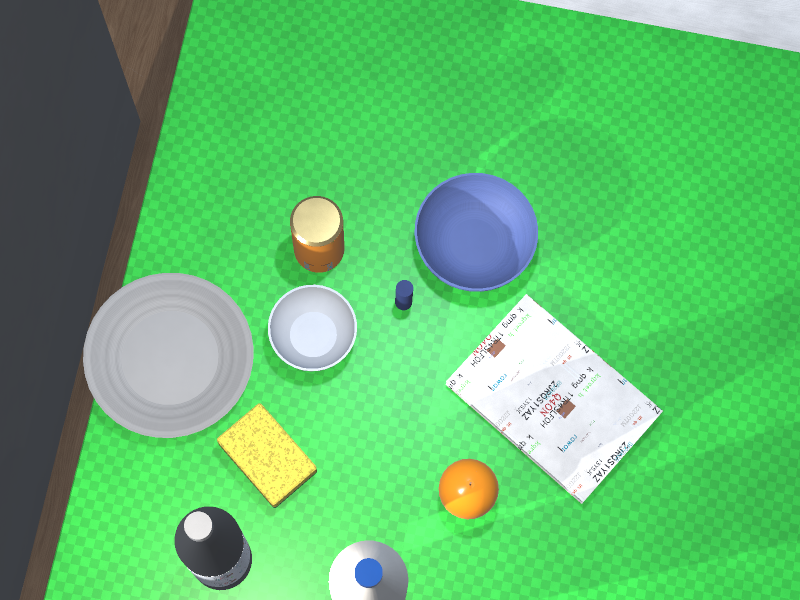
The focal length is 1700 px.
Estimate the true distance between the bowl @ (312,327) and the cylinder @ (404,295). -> 0.13m
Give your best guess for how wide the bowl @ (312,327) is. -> 0.11m
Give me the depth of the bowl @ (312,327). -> 2.18m
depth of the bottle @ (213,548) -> 1.88m
